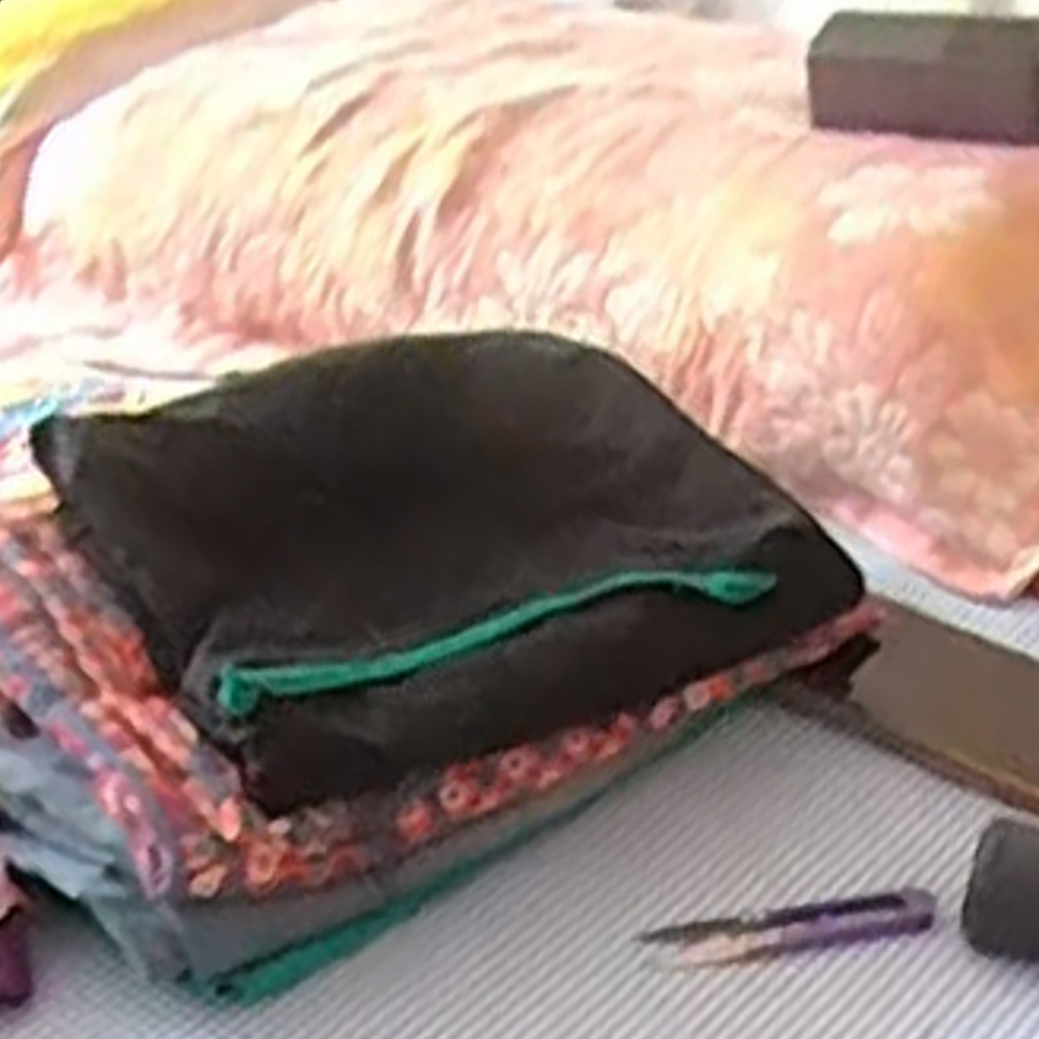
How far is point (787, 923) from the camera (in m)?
0.621
